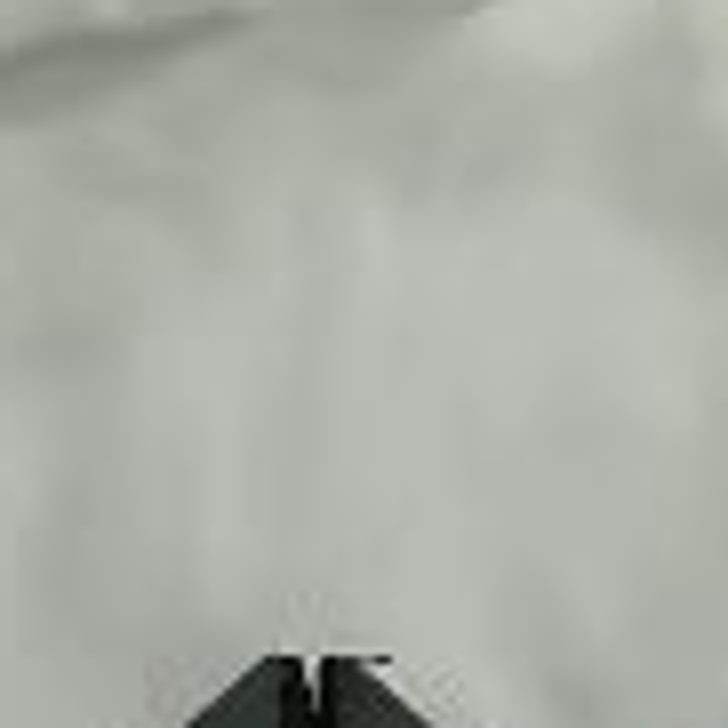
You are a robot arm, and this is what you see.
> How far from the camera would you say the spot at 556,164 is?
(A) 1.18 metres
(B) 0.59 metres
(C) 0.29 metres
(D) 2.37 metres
C
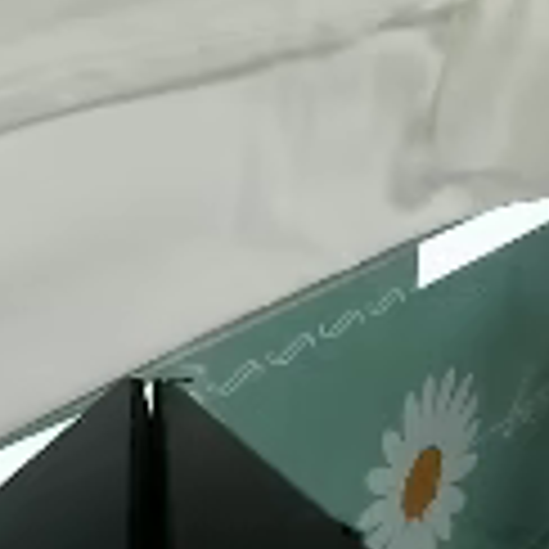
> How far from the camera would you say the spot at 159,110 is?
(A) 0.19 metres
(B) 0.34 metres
B
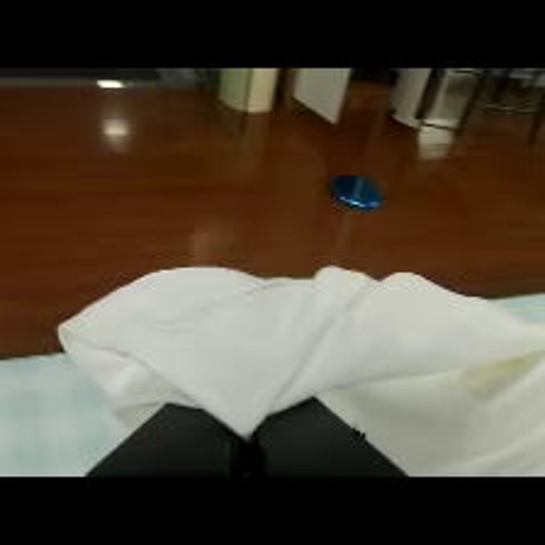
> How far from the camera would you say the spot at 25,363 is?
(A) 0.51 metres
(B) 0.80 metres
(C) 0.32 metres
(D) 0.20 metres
B
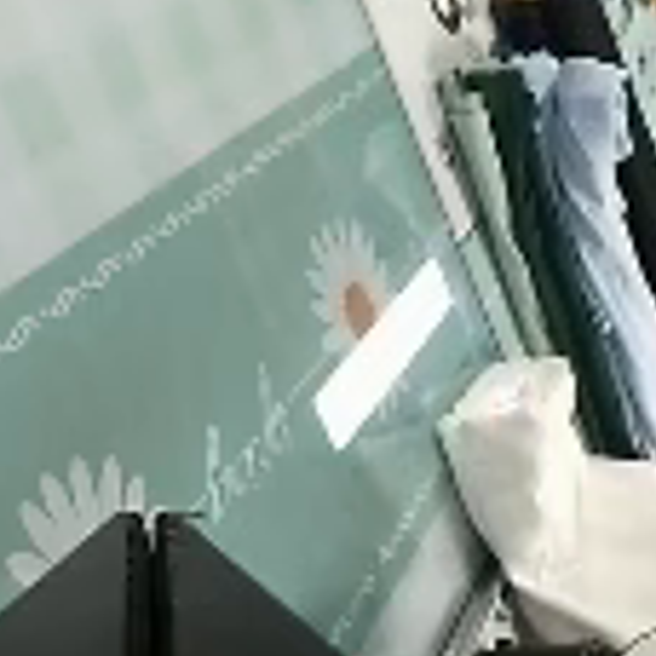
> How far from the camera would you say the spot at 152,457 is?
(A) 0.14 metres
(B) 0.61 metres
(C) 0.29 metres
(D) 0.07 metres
B
